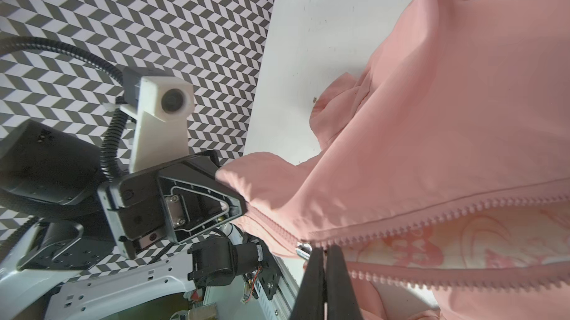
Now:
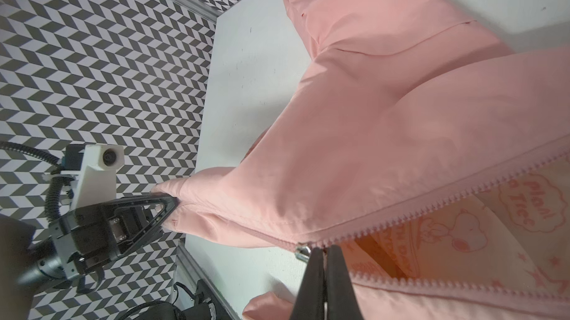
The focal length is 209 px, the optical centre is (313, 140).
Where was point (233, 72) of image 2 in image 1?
[299, 14]
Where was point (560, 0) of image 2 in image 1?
out of view
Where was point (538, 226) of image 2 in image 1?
out of view
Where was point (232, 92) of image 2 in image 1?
[296, 37]
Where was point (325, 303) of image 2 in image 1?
on the gripper
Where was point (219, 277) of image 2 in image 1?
hidden
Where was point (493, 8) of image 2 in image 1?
out of view
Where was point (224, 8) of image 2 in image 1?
out of view
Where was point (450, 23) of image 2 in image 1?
out of view
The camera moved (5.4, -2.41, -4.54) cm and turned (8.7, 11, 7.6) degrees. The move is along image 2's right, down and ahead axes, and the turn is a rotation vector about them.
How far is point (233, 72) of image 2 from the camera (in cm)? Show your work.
In image 1: (299, 14)
Lens distortion: small, but non-square pixels can throw off triangulation
Estimated depth ≈ 59.2 cm
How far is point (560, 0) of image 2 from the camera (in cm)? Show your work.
In image 1: out of view, so can't triangulate
Estimated depth ≈ 18.1 cm
